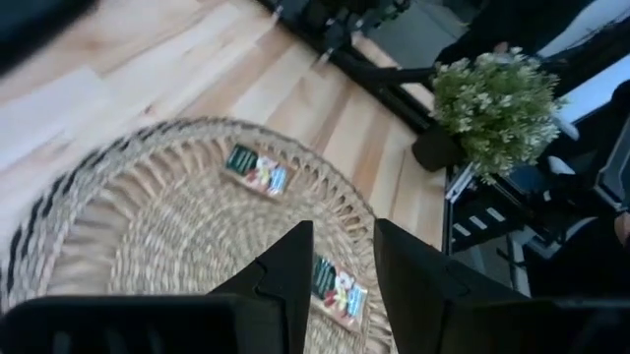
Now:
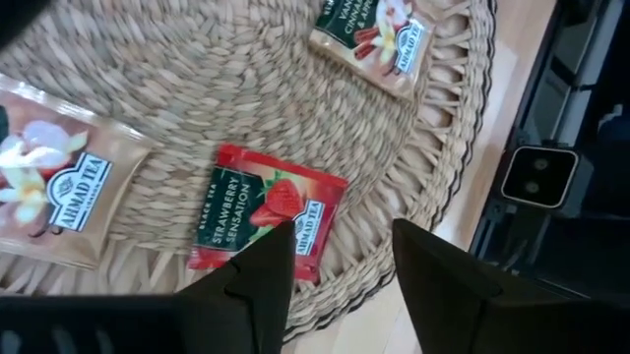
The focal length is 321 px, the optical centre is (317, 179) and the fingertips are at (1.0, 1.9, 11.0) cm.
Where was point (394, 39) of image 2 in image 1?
[345, 296]
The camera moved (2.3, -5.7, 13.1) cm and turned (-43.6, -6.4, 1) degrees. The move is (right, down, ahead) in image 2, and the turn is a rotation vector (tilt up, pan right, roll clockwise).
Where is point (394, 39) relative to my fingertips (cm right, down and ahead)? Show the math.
In image 1: (345, 296)
Lens distortion: small
Without the rotation = (345, 296) rotated by (43.6, 6.4, -1) degrees = (385, 38)
Parallax in x = 385 - 394 = -9 px, too small to triangulate
Depth by eye ≈ 18.8 cm
Right of the camera = (x - centre x) · depth / focal length = (394 - 317) · 18.8 / 321 = 4.5 cm
Down from the camera = (y - centre y) · depth / focal length = (39 - 179) · 18.8 / 321 = -8.2 cm
Offset = (right, down, depth) - fingertips = (4.5, -8.2, 18.8) - (1.0, 1.9, 11.0) = (3.5, -10.1, 7.8) cm
Would the fingertips close on that exact spot? no
